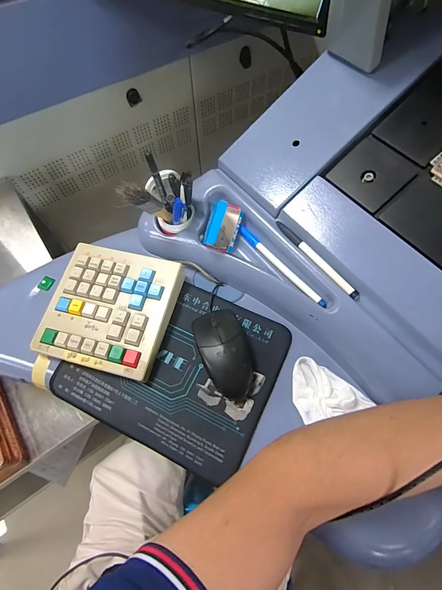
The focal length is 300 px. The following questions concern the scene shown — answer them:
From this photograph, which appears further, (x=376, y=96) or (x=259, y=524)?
(x=376, y=96)

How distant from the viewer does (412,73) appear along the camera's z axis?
1.157 feet

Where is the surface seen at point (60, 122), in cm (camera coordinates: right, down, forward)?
(-35.6, -38.2, 65.6)

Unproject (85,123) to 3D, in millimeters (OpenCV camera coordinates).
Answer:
(-317, -400, 690)

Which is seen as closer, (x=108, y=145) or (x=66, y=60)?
(x=66, y=60)

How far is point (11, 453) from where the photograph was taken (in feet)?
1.340

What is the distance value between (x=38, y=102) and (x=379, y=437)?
78.9 cm

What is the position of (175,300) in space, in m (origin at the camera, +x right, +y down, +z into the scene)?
(-0.061, 0.008, 0.400)

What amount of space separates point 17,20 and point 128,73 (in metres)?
0.218

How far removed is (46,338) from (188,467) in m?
0.234

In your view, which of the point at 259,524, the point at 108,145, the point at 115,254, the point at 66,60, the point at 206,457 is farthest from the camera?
the point at 108,145

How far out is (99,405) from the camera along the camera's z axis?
36.3 cm

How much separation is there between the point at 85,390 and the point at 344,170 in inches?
16.56

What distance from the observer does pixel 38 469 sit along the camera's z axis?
591 mm

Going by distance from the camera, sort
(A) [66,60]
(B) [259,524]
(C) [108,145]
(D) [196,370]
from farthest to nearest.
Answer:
1. (C) [108,145]
2. (A) [66,60]
3. (D) [196,370]
4. (B) [259,524]

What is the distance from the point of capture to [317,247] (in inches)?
13.91

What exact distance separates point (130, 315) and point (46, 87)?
531 mm

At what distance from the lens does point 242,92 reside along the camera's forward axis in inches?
34.05

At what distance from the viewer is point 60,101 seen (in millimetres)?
621

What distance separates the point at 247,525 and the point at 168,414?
171 mm

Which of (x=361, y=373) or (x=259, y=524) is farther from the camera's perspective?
(x=361, y=373)

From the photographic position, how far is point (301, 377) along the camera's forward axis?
356mm

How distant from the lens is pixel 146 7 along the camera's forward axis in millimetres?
546
